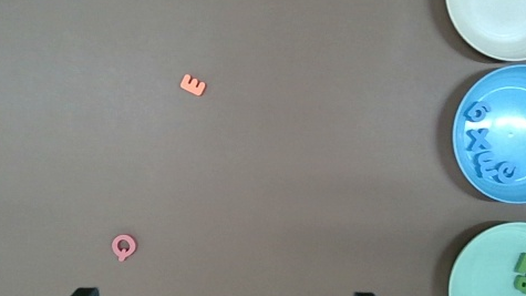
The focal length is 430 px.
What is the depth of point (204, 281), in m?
0.626
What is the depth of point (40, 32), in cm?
60.2
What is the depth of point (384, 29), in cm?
61.9
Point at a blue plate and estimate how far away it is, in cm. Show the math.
Pixel: (519, 133)
Opposite edges: (520, 65), (520, 203)
Apparent size = 203 − 65 = 138 px
True size ≈ 19.7 cm
Depth = focal length × true size / apparent size = 430 × 19.7 / 138 = 61.4 cm
